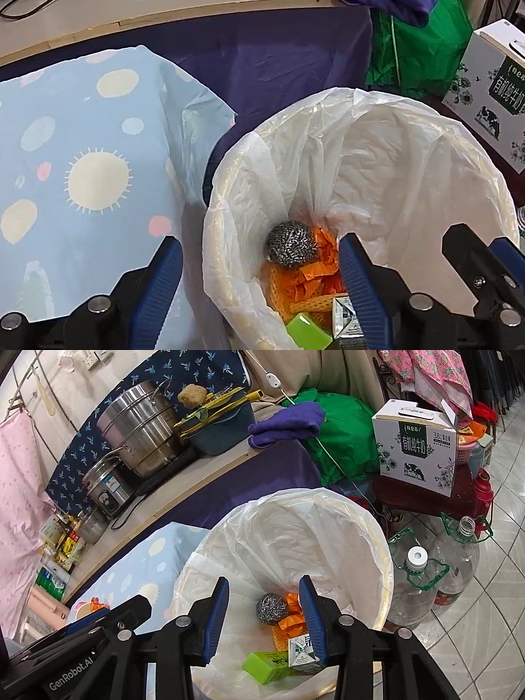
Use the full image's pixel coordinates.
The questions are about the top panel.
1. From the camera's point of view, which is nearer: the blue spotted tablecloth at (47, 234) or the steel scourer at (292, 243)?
The blue spotted tablecloth
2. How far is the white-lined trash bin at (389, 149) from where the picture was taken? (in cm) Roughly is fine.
31 centimeters
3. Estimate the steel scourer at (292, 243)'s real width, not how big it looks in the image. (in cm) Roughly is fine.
6 centimeters
